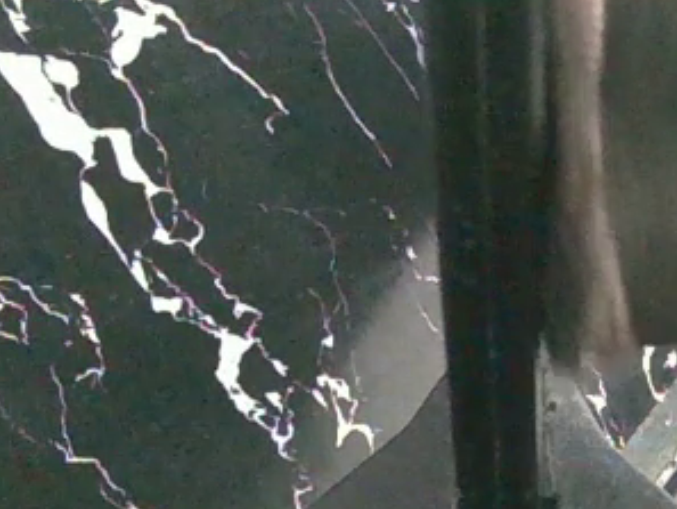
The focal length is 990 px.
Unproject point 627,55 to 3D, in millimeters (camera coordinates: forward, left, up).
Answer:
(52, -16, 11)

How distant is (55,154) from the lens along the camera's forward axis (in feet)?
0.785

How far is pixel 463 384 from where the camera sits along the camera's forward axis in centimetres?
6.4

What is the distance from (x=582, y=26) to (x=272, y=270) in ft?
0.721

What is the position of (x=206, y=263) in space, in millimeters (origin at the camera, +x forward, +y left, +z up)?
(257, 32, -2)

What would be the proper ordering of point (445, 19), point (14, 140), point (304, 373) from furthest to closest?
1. point (304, 373)
2. point (14, 140)
3. point (445, 19)

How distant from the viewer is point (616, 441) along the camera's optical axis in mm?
340

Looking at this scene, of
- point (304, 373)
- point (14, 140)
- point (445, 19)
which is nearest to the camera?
point (445, 19)

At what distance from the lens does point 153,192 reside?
0.253m

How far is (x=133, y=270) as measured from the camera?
24.4cm

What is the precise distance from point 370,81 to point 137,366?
0.121m

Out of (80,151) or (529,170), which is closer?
(529,170)

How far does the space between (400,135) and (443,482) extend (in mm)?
230

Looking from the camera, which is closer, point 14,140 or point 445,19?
point 445,19

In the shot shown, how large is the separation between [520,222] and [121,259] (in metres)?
0.197

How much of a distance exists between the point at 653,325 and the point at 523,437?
13mm

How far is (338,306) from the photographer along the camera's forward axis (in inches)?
11.05

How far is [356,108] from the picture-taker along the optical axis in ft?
1.000

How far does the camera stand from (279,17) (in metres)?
0.294

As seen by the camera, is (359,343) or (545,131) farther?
(359,343)

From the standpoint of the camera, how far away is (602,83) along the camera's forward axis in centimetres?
5.3

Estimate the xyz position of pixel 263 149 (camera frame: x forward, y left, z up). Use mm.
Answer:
(277, 19, 29)

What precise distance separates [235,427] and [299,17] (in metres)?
0.123
